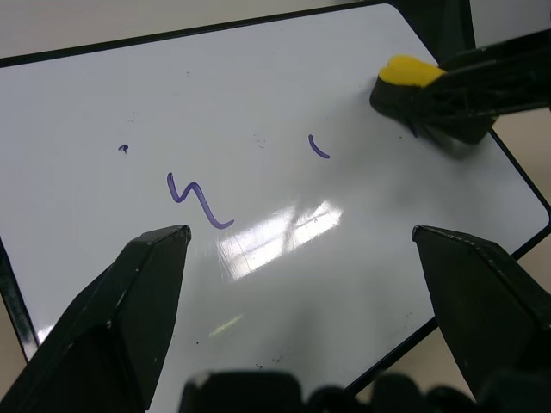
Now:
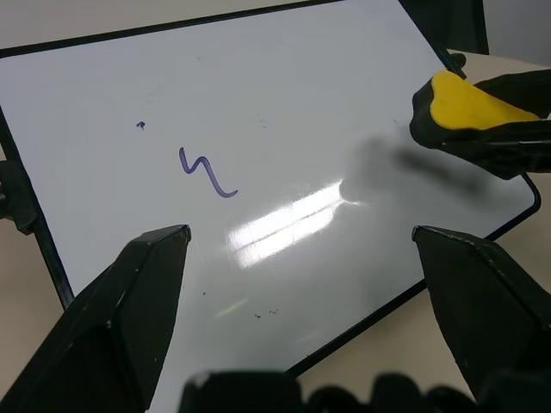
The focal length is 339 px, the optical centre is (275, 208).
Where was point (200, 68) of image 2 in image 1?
[189, 84]
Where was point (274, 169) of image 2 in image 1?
[272, 195]
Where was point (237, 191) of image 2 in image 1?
[232, 221]
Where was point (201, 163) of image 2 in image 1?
[192, 190]
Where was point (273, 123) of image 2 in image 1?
[270, 143]
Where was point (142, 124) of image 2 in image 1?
[125, 147]
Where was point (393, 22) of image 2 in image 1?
[394, 33]
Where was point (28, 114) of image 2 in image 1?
out of view
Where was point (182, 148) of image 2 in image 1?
[170, 173]
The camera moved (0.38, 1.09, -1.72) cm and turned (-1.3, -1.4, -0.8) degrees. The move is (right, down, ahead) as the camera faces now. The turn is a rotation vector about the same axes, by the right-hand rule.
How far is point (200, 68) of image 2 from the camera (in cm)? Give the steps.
In image 1: (189, 84)
Lens distortion: small
Without the rotation = (189, 84) rotated by (1.3, 1.4, 0.8) degrees = (199, 75)
Shift in y = 75 - 68 = 7 px, too small to triangulate
Estimated depth: about 19.4 cm
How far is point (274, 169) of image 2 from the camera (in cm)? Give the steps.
In image 1: (272, 195)
Lens distortion: small
Without the rotation = (272, 195) rotated by (1.3, 1.4, 0.8) degrees = (281, 187)
Shift in y = 187 - 169 = 18 px
Pixels from centre = 187 - 208 = -21 px
Depth = (focal length * move down - pixels from centre * move ahead) / shift = (339 * 1.09 - (-21) * (-1.72)) / 18 = (369.51 - 36.12) / 18 = 333.39 / 18 = 18.5 cm
